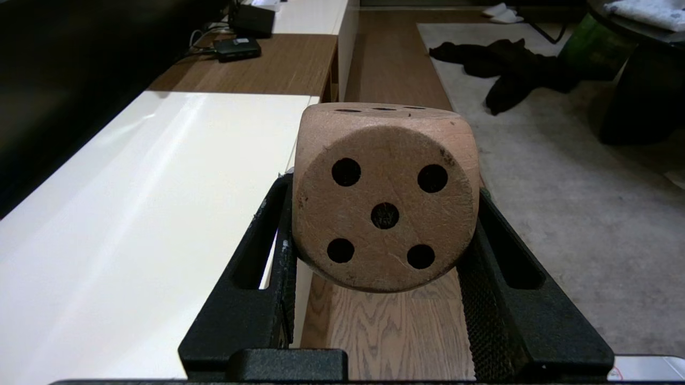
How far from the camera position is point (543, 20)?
7.344 ft

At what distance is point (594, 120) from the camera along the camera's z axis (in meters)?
1.343

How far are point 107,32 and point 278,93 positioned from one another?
1.196 feet

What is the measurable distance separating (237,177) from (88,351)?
0.861 feet

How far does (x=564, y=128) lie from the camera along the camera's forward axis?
130.3cm

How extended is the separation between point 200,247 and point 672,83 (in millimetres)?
1390

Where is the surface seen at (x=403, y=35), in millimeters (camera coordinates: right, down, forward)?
(405, -989, 2099)

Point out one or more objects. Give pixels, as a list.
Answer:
- tan die (385, 198)

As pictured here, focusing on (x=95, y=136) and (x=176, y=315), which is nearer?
(x=176, y=315)

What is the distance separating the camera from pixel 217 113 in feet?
2.065

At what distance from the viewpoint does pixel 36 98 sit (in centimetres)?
56.6

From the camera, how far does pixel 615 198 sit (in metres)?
1.024

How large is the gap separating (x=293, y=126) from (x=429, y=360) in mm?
537

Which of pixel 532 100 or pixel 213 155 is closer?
pixel 213 155

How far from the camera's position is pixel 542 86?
1548 millimetres

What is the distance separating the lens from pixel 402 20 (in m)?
2.303

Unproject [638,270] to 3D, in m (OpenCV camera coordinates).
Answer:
(0.740, 0.173, 0.844)
